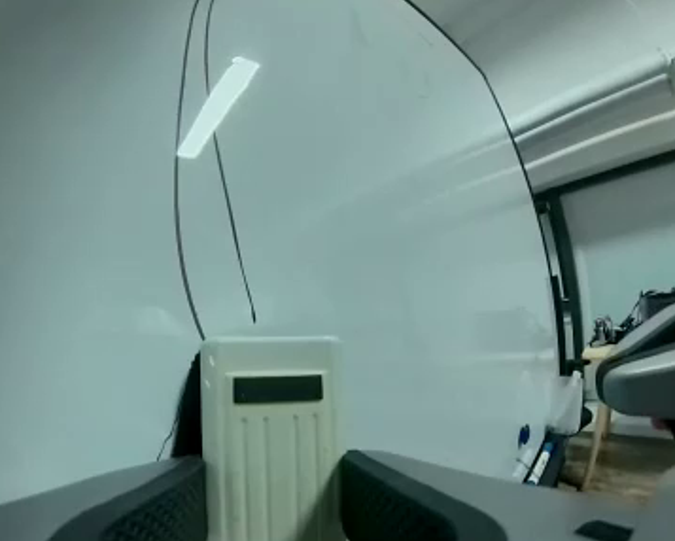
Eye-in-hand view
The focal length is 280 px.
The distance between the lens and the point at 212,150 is 0.14 meters.
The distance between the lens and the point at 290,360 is 0.09 meters.
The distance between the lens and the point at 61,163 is 0.09 meters.
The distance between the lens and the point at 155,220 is 0.11 meters.
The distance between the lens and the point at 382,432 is 0.17 meters.
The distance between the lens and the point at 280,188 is 0.16 meters.
